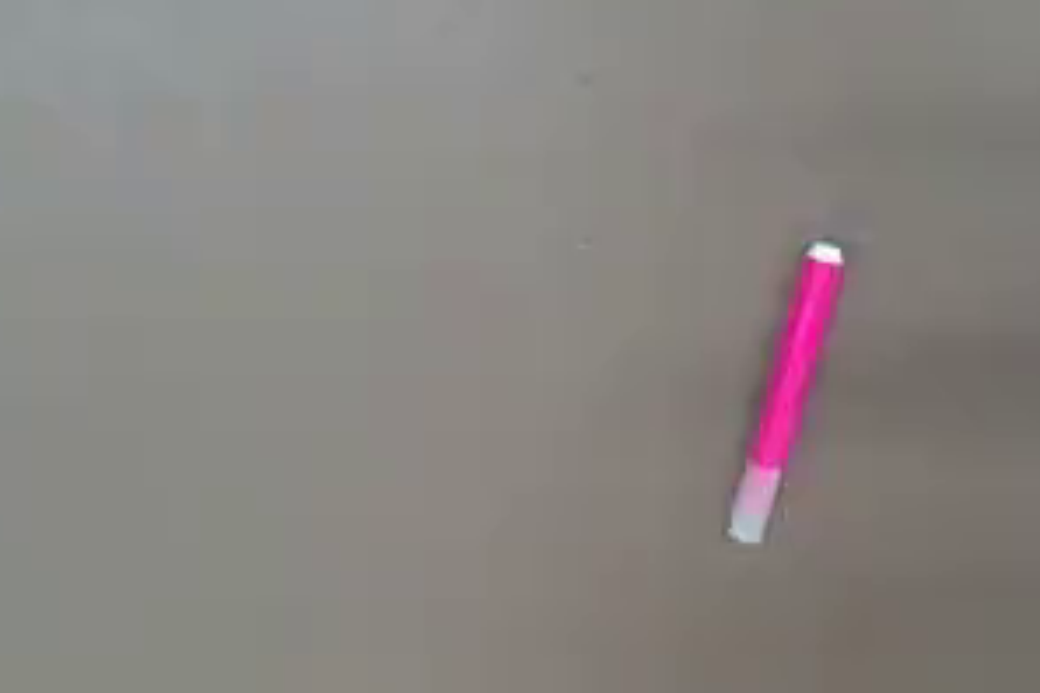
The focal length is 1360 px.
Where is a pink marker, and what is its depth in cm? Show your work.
Pixel: (824, 267)
Opposite edges: (742, 540), (831, 245)
Span in the image = √((831 − 742)² + (540 − 245)²) = 308 px
Actual span ≈ 13.3 cm
Depth = focal length × actual span ÷ span in the image = 1360 × 13.3 ÷ 308 = 58.7 cm
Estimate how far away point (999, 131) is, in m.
0.56
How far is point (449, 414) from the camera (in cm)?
58.3
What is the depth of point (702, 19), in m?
0.54
